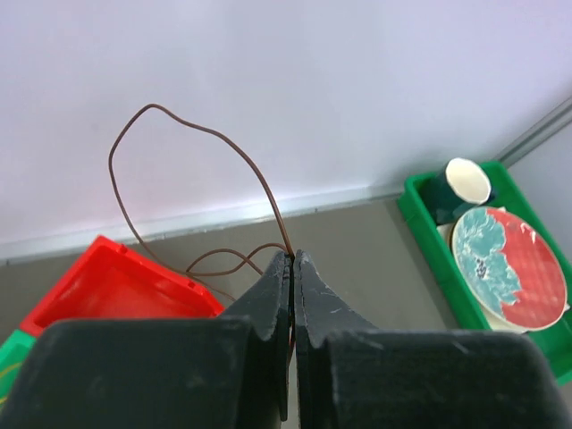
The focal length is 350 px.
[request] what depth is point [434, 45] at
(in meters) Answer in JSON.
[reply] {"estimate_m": 0.380}
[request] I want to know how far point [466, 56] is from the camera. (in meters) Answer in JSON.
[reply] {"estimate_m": 0.415}
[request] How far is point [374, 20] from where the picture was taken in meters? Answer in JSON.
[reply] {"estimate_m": 0.325}
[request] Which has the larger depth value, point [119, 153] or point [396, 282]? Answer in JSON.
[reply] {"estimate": "point [396, 282]"}
